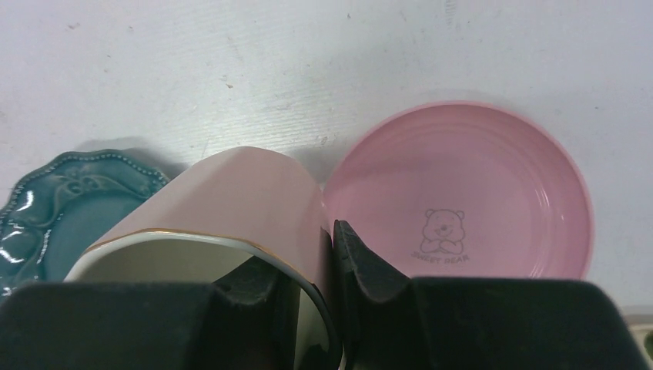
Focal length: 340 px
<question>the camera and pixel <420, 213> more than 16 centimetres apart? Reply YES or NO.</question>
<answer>YES</answer>
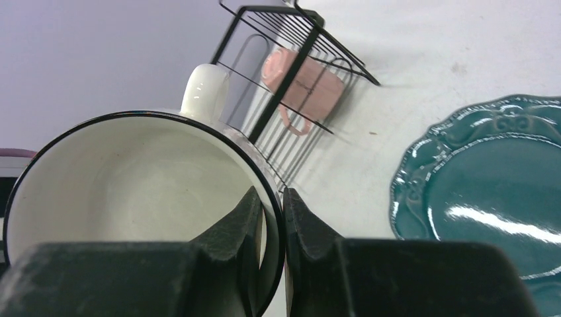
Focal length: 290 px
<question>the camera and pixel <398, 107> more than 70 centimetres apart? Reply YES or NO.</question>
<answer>NO</answer>
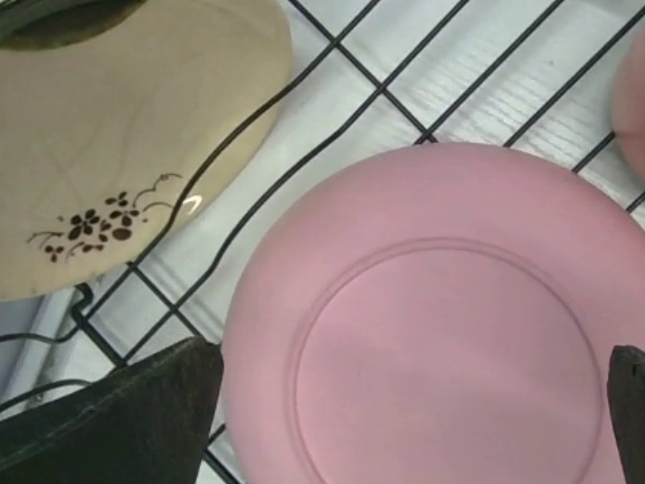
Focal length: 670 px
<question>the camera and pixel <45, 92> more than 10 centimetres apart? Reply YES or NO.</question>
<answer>YES</answer>
